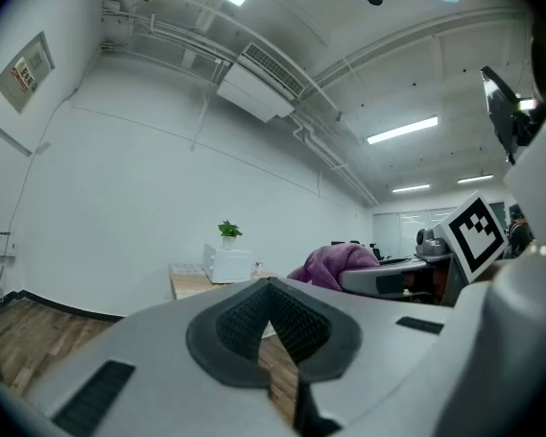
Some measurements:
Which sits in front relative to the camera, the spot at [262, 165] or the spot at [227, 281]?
the spot at [227, 281]

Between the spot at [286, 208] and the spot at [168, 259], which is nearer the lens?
the spot at [168, 259]

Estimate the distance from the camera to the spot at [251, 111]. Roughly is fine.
175 cm

